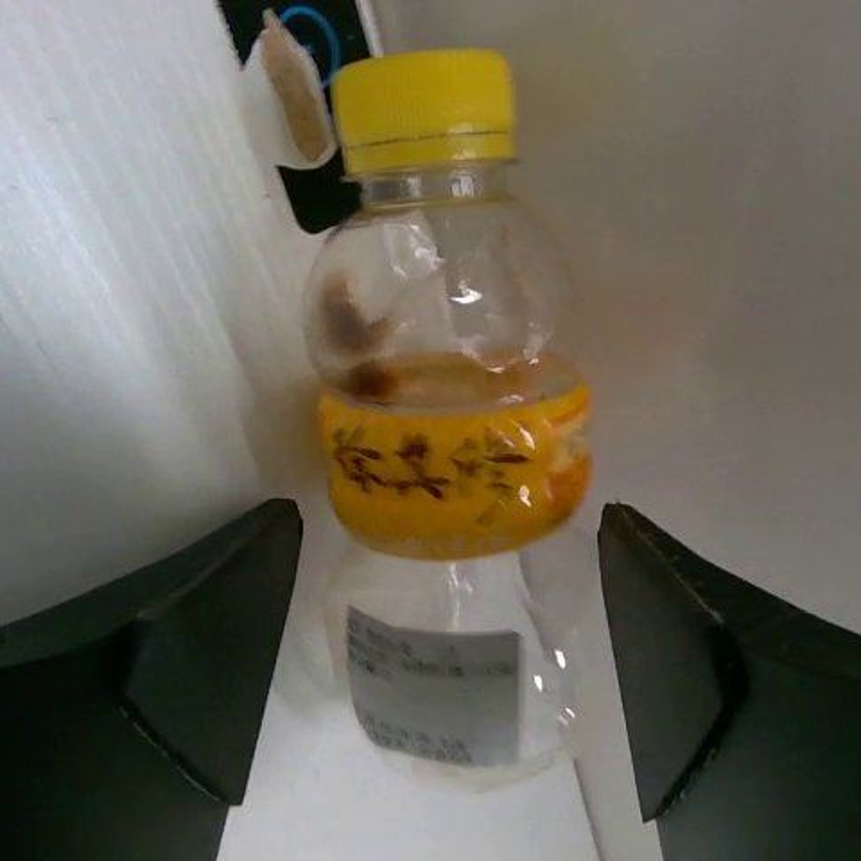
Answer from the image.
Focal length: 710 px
what's the side-to-side gap from the fingers to the dark fixture at (327, 198)
Answer: left 0.025 meters
Is the dark fixture at (327, 198) beyond where the jaws end up after a 0.021 meters advance along their pointing direction?
Answer: yes
